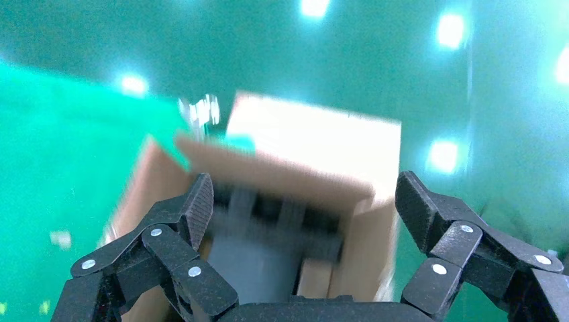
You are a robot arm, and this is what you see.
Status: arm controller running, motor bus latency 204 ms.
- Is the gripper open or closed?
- The gripper is open.
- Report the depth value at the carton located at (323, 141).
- Roughly 54.0 centimetres.
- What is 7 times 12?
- 84
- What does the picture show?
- A black two-fingered gripper is held over an open cardboard box with dark items inside, on a shiny green surface with bright reflections.
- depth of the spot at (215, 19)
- Roughly 58.5 centimetres.
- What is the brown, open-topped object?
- A cardboard box
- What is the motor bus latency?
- The motor bus latency is 204 ms.
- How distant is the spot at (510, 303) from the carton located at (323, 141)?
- Roughly 45.7 centimetres.
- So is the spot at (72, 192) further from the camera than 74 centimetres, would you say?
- No.
